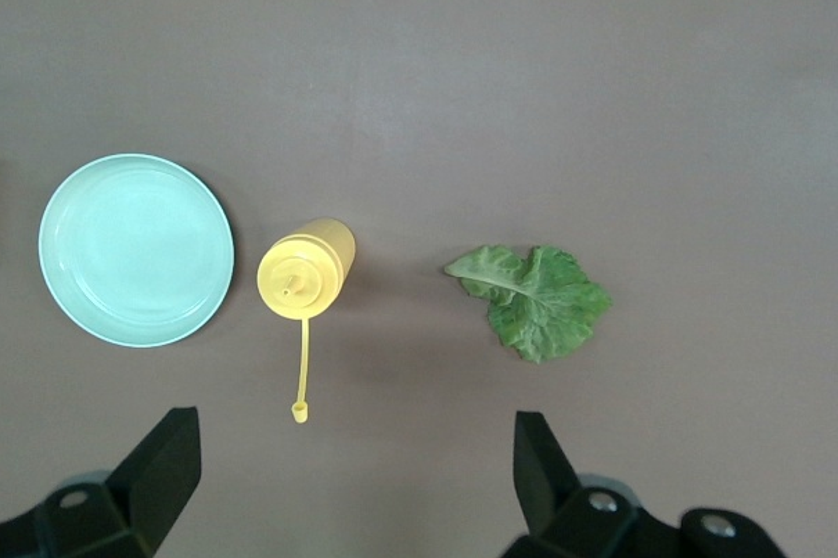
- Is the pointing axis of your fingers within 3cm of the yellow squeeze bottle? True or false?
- False.
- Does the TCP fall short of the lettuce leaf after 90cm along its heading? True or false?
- False.
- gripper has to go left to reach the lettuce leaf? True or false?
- False.
